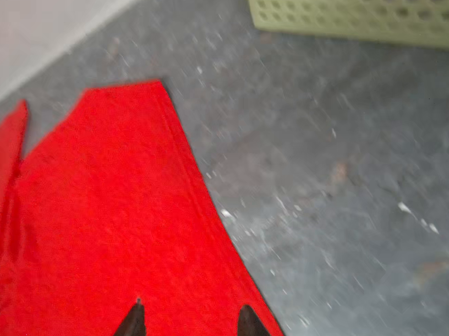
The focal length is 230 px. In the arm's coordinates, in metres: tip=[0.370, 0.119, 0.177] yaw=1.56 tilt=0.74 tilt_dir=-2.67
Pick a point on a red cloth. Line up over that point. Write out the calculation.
Red cloth: at (95, 229)
Spot straight below the gripper: (251, 259)
Gap right in the image: about -0.220 m
Gap up in the image: about 0.031 m
Image right, in the arm's axes = (cos(yaw), sin(yaw)) = (cos(1.56), sin(1.56)) = (0.011, 1.000)
Image up, in the arm's axes = (-sin(yaw), cos(yaw)) = (-1.000, 0.011)
Move = gap right * image right + gap up * image up = -0.220 * (0.011, 1.000) + 0.031 * (-1.000, 0.011) = (-0.033, -0.220) m
Goal = tip + move = (0.370, 0.119) + (-0.033, -0.220) = (0.337, -0.101) m
Length of the move = sqrt((-0.033)^2 + (-0.220)^2) = 0.222 m
Already lined up (within 0.02 m)? 0.222 >= 0.02, so no
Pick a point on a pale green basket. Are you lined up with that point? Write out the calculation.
Pale green basket: at (420, 16)
Spot straight below the gripper: (251, 259)
Gap right in the image: about 0.149 m
Gap up in the image: about 0.189 m
Image right, in the arm's axes = (cos(yaw), sin(yaw)) = (cos(1.56), sin(1.56)) = (0.011, 1.000)
Image up, in the arm's axes = (-sin(yaw), cos(yaw)) = (-1.000, 0.011)
Move = gap right * image right + gap up * image up = 0.149 * (0.011, 1.000) + 0.189 * (-1.000, 0.011) = (-0.187, 0.151) m
Goal = tip + move = (0.370, 0.119) + (-0.187, 0.151) = (0.183, 0.270) m
Length of the move = sqrt((-0.187)^2 + 0.151^2) = 0.240 m
Lined up (within 0.02 m)? 0.240 >= 0.02, so no
